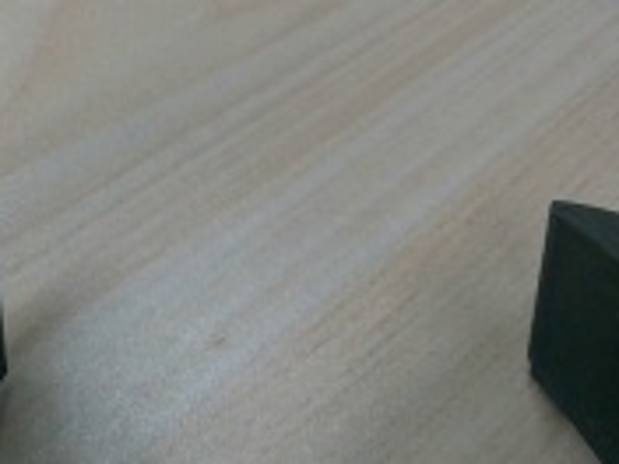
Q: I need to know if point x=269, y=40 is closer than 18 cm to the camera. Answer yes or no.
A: Yes.
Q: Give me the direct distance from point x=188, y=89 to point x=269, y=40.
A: Approx. 1.8 cm.
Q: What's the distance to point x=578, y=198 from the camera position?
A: Approx. 12.7 cm.
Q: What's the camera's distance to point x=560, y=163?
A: Approx. 13.0 cm.
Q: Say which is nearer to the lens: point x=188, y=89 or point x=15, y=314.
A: Point x=15, y=314.
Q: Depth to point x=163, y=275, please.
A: Approx. 11.4 cm.
